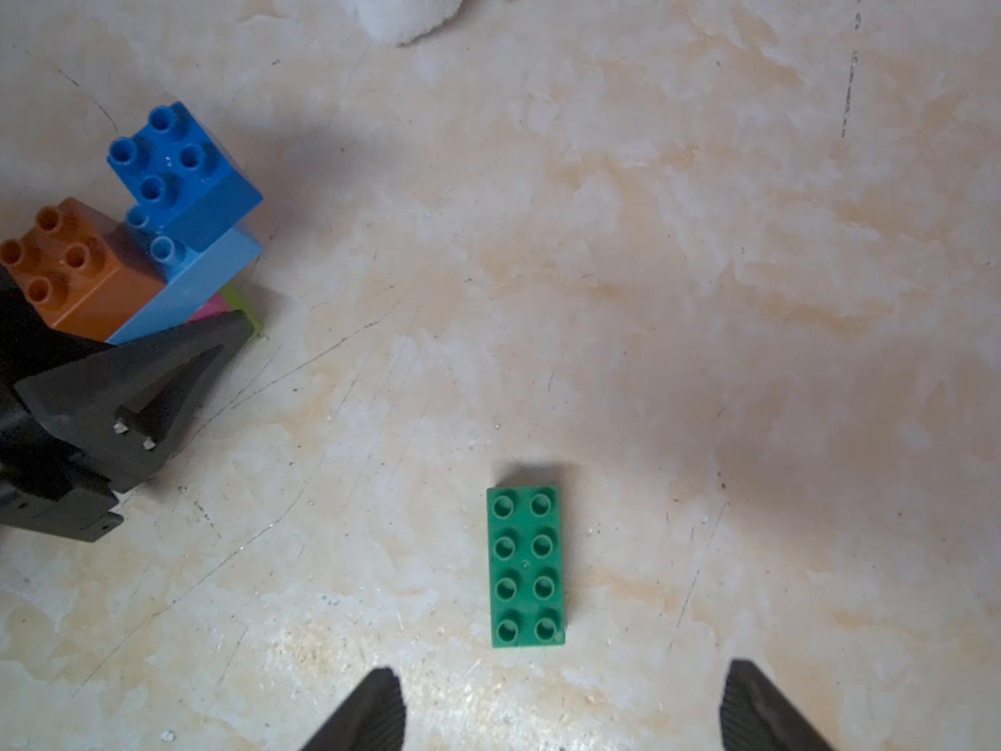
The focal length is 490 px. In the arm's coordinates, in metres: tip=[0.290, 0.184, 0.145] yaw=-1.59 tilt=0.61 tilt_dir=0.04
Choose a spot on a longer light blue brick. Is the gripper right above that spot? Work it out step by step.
Longer light blue brick: pixel (196, 270)
Going straight down, the gripper lands at: (566, 597)
Offset right in the image ≈ -0.143 m
Offset up in the image ≈ 0.119 m
Image right, in the arm's axes = (cos(yaw), sin(yaw)) = (cos(-1.59), sin(-1.59)) = (-0.019, -1.000)
Image up, in the arm's axes = (-sin(yaw), cos(yaw)) = (1.000, -0.019)
Move = offset right * image right + offset up * image up = -0.143 * (-0.019, -1.000) + 0.119 * (1.000, -0.019) = (0.122, 0.141) m
New position = tip + move = (0.290, 0.184) + (0.122, 0.141) = (0.412, 0.325) m
Length of the move = sqrt(0.122^2 + 0.141^2) = 0.186 m
Lined up (within 0.02 m)? 0.186 >= 0.02, so no
